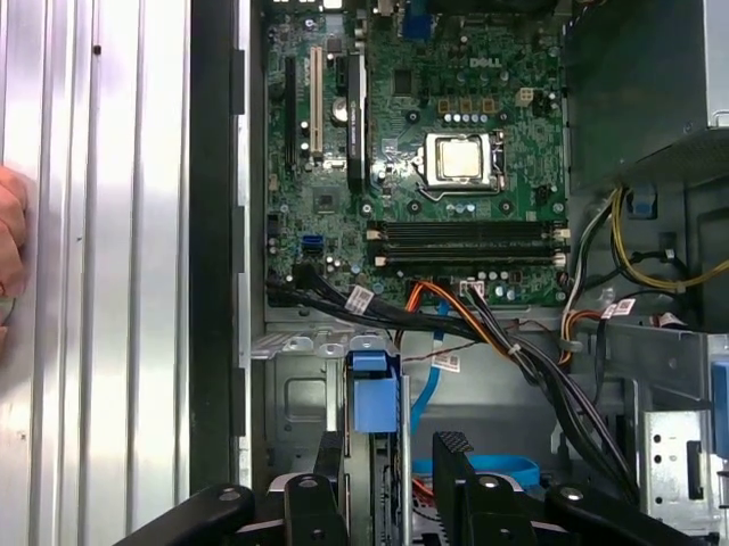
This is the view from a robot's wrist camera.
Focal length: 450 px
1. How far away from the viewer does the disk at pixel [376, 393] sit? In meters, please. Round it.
The disk at pixel [376, 393] sits about 0.23 meters away.
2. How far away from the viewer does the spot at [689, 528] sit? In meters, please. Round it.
The spot at [689, 528] sits about 0.22 meters away.
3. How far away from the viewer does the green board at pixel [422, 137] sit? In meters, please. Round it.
The green board at pixel [422, 137] sits about 0.37 meters away.
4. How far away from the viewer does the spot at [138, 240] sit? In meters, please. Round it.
The spot at [138, 240] sits about 0.38 meters away.
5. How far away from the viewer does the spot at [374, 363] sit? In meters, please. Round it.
The spot at [374, 363] sits about 0.22 meters away.
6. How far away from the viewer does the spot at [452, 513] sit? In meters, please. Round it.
The spot at [452, 513] sits about 0.11 meters away.
